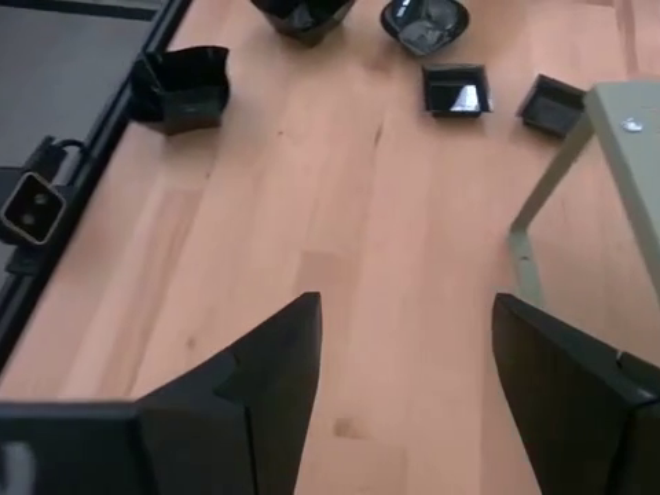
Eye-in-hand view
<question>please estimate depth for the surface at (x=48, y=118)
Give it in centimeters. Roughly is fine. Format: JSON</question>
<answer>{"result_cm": 138}</answer>
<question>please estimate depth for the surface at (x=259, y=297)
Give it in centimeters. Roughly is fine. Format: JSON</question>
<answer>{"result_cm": 34}</answer>
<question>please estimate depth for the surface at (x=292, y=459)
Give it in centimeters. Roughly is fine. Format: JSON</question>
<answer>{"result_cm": 8}</answer>
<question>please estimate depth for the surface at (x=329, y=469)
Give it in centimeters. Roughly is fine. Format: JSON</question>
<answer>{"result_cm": 28}</answer>
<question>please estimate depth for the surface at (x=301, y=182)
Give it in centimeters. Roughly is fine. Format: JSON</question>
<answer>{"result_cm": 38}</answer>
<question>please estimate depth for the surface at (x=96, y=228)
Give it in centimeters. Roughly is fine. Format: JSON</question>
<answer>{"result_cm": 37}</answer>
